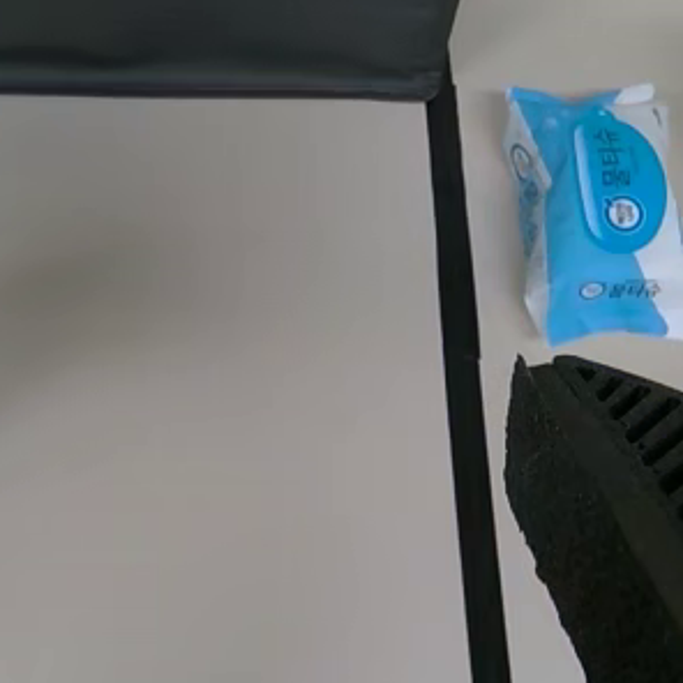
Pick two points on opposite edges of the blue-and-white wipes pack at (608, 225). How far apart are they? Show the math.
True span ≈ 12.5 cm
Endpoints: (591, 99), (623, 332)
Span in pixels = √((623 − 591)² + (332 − 99)²) = 235 px
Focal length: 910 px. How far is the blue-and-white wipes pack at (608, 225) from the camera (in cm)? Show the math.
Distance from the camera = focal length × true span ÷ span in pixels = 910 × 12.5 ÷ 235 = 48.4 cm
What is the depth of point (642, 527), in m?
0.082
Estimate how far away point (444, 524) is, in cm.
43.3
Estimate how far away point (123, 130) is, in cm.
52.5
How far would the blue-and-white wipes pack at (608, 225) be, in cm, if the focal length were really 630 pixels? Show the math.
Distance from the camera = focal length × true span ÷ span in pixels = 630 × 12.5 ÷ 235 = 33.5 cm
